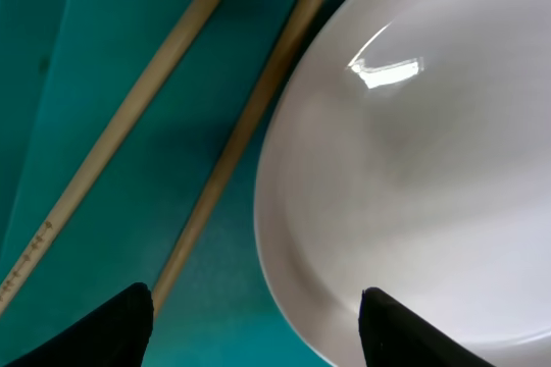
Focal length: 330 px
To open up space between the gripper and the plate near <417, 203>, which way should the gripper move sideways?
Left

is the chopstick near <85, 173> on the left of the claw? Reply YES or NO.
YES

